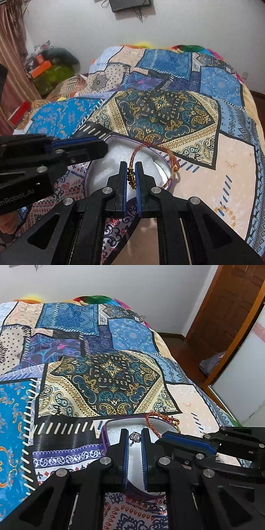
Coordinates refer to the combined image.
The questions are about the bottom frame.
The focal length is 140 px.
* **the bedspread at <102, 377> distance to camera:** 8.5 in
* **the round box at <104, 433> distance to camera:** 5.6 in
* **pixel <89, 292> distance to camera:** 39.7 in
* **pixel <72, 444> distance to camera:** 6.1 in
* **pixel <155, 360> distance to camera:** 12.9 in
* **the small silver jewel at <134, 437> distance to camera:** 6.3 in
